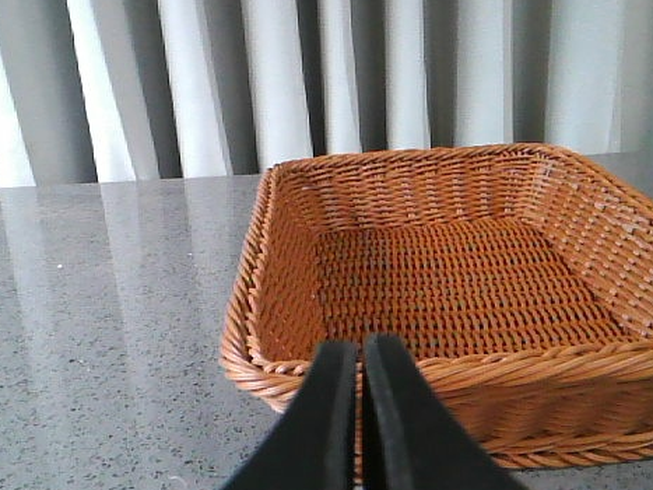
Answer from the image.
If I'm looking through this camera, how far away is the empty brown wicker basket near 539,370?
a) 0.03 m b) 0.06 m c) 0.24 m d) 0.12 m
c
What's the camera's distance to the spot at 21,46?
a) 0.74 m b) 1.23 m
a
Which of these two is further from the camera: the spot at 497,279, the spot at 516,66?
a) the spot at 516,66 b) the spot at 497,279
a
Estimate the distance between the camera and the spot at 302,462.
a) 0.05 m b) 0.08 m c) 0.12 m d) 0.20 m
b
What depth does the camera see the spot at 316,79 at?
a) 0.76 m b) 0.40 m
a
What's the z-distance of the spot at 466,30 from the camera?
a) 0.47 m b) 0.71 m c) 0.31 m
b
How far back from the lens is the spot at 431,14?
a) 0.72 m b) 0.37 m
a
